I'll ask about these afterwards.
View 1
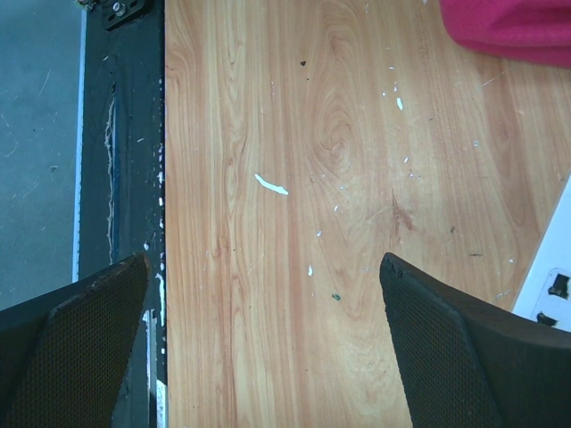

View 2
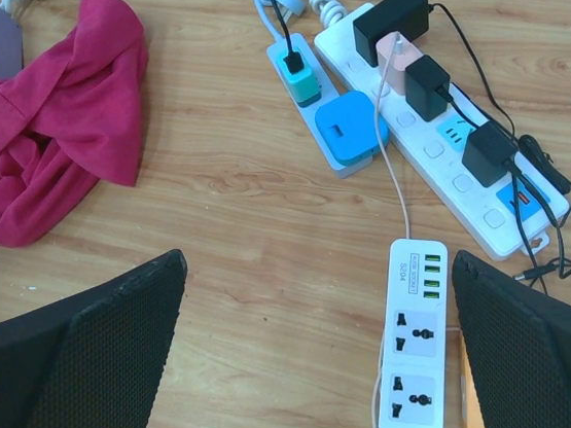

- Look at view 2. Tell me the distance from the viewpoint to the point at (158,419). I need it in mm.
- 420 millimeters
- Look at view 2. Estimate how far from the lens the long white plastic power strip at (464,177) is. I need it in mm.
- 384 millimeters
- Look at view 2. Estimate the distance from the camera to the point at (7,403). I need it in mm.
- 76 millimeters
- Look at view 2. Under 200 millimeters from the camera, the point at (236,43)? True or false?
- False
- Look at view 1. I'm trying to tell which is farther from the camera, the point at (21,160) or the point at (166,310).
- The point at (21,160)
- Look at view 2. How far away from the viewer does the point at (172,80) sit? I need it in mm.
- 543 millimeters
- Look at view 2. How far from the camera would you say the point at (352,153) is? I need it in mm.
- 405 millimeters
